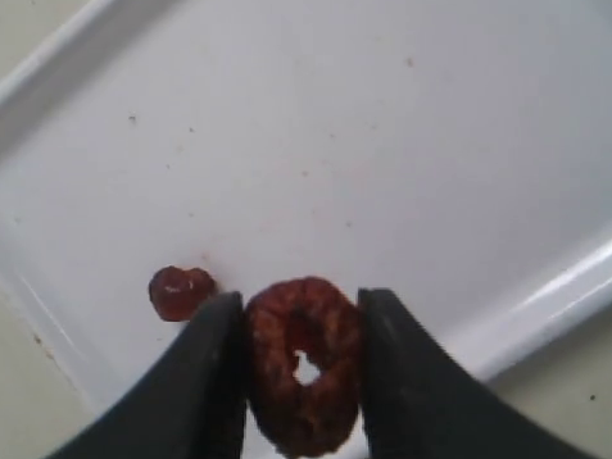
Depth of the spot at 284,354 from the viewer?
The depth is 10.8 centimetres.
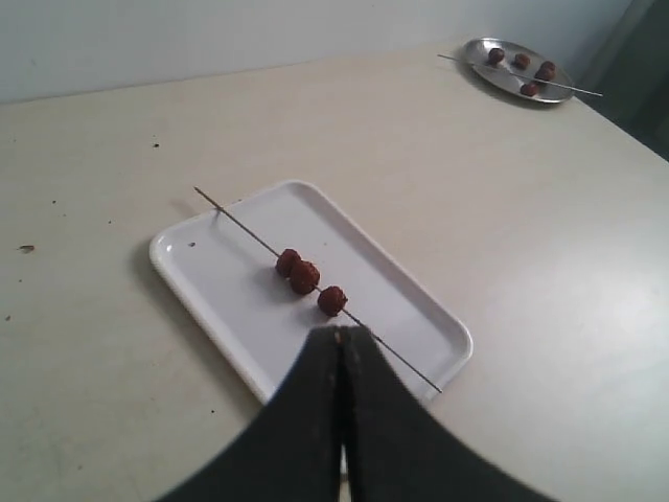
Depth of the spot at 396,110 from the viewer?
The depth is 72.1 centimetres.
